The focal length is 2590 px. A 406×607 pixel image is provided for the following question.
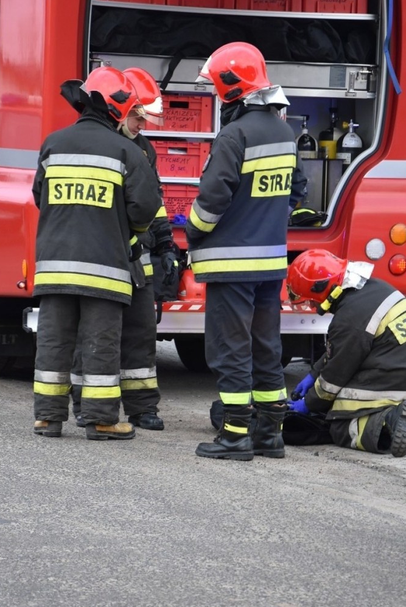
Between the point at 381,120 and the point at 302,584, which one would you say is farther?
the point at 381,120

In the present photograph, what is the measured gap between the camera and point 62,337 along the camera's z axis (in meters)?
12.6

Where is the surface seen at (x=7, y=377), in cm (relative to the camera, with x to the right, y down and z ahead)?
(-131, 50, 1740)

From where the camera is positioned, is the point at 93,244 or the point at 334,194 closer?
the point at 93,244

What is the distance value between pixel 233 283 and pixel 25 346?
4.70 meters

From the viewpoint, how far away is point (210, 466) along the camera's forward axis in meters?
11.6

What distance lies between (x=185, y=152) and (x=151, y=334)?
3022 millimetres

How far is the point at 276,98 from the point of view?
40.0 ft

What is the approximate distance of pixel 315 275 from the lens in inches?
507

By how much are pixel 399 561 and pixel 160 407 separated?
696 centimetres

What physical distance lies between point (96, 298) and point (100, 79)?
3.52 feet

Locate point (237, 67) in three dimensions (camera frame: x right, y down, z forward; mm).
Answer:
(161, -1099, 12033)

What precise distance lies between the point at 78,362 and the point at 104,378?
28.2 inches

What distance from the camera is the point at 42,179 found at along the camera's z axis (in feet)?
41.6

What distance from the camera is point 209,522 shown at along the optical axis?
9415 mm

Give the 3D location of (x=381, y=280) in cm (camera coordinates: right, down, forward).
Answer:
(90, -12, 1311)

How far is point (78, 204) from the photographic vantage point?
12423mm

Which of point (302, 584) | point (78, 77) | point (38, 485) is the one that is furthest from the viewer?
point (78, 77)

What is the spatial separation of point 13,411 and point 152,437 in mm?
1314

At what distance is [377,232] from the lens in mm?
15552

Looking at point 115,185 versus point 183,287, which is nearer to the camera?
point 115,185

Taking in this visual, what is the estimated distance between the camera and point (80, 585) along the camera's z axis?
7804mm

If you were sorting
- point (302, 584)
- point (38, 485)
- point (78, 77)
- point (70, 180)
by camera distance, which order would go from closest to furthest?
point (302, 584)
point (38, 485)
point (70, 180)
point (78, 77)
